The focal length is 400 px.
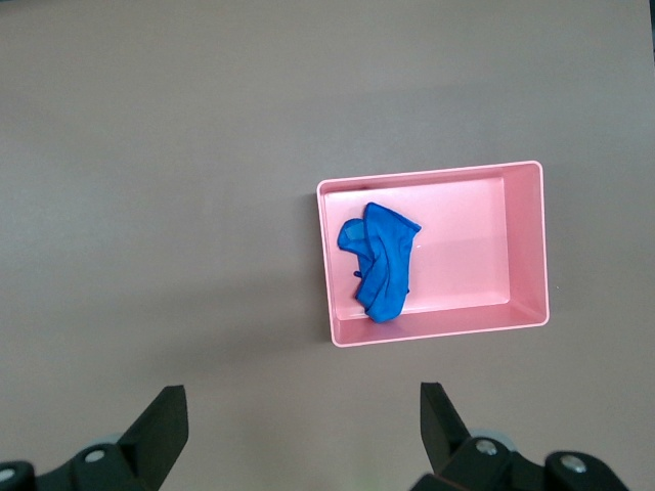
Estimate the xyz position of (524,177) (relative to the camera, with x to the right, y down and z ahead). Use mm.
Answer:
(290, -104, 587)

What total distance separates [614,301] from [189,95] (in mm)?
788

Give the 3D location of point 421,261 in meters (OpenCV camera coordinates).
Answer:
(0.152, 0.024, 0.663)

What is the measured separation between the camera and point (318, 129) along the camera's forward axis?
635mm

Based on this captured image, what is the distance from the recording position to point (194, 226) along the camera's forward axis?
645 mm

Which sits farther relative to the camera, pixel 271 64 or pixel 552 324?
pixel 552 324

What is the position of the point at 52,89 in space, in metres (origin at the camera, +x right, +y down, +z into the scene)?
(-0.438, -0.249, 0.620)

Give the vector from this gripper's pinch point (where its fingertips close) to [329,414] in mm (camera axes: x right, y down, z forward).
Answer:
(9, 231, 520)

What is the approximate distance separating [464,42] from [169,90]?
475 millimetres

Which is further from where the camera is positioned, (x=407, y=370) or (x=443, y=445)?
(x=407, y=370)

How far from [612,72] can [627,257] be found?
30.7cm

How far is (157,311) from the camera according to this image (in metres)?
0.658

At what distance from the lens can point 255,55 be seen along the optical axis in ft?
2.038

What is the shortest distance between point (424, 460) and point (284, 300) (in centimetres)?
38.0

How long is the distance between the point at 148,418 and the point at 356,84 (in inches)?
23.75

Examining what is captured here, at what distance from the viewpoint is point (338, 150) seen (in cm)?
63.9

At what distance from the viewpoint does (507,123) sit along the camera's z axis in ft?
2.101

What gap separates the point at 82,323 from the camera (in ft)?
2.158

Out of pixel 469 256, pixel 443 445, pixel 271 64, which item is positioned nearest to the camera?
pixel 443 445

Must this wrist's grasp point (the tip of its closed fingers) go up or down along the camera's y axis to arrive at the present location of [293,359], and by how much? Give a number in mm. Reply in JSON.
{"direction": "down", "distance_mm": 131}

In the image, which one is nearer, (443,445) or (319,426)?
(443,445)

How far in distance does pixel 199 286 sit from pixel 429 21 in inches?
22.26

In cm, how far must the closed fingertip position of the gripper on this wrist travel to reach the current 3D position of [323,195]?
48.8

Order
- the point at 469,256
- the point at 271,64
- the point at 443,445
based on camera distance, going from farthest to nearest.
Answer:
the point at 469,256 > the point at 271,64 > the point at 443,445

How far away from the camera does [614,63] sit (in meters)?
0.634

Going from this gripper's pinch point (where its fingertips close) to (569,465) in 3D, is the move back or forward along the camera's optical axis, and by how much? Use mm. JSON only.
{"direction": "back", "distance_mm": 70}

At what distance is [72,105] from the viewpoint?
62.3 centimetres
